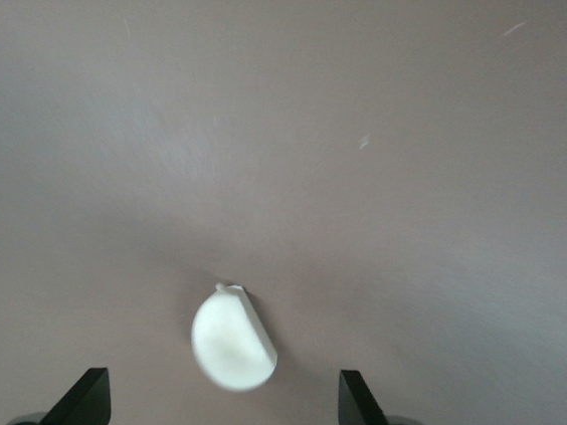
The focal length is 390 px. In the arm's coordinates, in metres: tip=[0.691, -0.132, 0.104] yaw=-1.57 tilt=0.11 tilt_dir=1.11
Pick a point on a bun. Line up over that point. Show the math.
Bun: at (233, 343)
Where the gripper would land: (245, 338)
Gap right in the image: about -0.008 m
Gap up in the image: about -0.003 m
Image right, in the arm's axes = (cos(yaw), sin(yaw)) = (cos(-1.57), sin(-1.57)) = (0.001, -1.000)
Image up, in the arm's axes = (-sin(yaw), cos(yaw)) = (1.000, 0.001)
Move = gap right * image right + gap up * image up = -0.008 * (0.001, -1.000) + (-0.003) * (1.000, 0.001) = (-0.003, 0.008) m
Goal = tip + move = (0.691, -0.132) + (-0.003, 0.008) = (0.688, -0.124) m
Distance to move = sqrt((-0.003)^2 + 0.008^2) = 0.009 m
Lined up before moving (within 0.02 m)? 0.009 < 0.02, so yes
